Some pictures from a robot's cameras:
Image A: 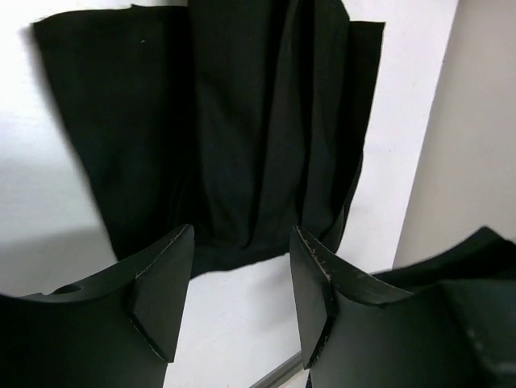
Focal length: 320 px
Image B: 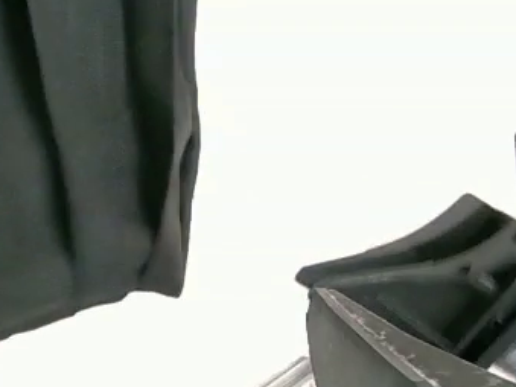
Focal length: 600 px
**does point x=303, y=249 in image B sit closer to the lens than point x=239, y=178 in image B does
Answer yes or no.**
no

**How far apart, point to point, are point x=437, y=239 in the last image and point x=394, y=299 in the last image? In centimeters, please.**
5.8 cm

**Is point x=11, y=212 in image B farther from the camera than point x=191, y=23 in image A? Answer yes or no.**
yes

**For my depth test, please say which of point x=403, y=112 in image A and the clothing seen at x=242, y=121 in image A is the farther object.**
point x=403, y=112 in image A

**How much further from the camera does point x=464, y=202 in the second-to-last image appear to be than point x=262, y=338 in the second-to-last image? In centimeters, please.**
26.7 cm

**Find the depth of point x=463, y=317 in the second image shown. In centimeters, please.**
35.1 cm

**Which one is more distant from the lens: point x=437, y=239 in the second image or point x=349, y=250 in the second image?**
point x=349, y=250 in the second image

